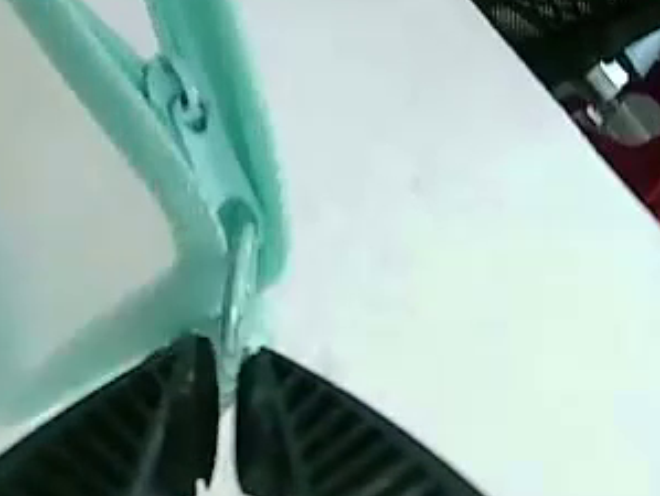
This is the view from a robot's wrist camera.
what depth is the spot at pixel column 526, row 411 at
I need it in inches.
18.6 inches.
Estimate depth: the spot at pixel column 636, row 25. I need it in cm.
74.9 centimetres.
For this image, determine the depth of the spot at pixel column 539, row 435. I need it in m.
0.474 metres.
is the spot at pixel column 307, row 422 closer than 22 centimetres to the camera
Yes.
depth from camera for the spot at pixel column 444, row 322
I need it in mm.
457 millimetres.
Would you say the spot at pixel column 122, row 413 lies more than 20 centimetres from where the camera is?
No.
